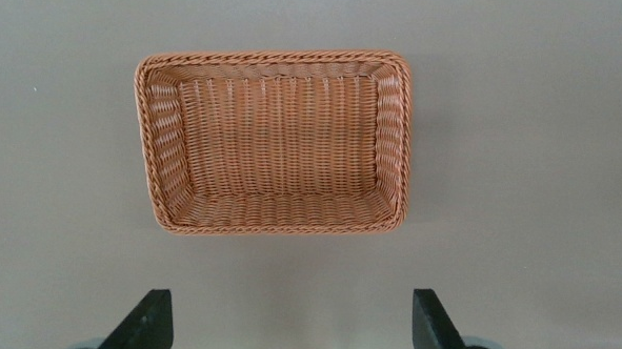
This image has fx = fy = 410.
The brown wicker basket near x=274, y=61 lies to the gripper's left.
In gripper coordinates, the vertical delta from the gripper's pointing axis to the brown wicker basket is 13.4 cm up.
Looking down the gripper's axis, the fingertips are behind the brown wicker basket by 34.8 cm.
